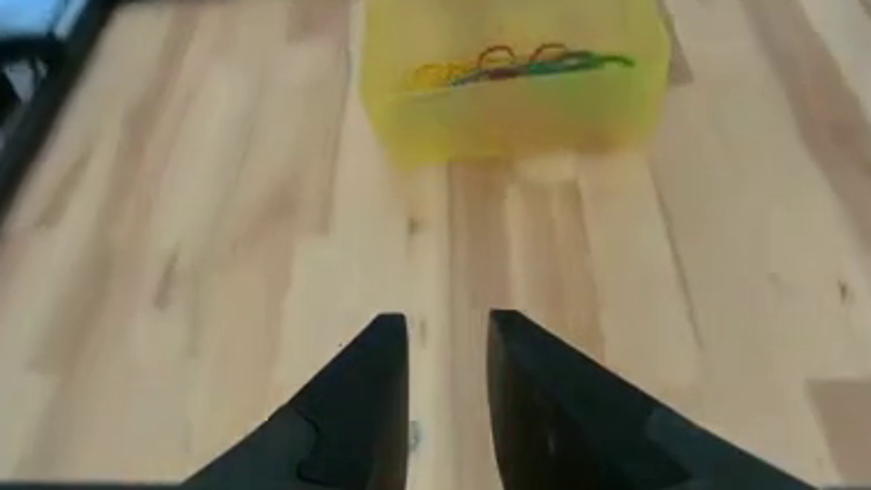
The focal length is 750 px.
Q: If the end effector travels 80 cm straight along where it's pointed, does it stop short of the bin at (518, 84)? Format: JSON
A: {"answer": false}
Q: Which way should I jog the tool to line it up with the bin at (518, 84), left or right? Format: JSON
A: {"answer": "right"}
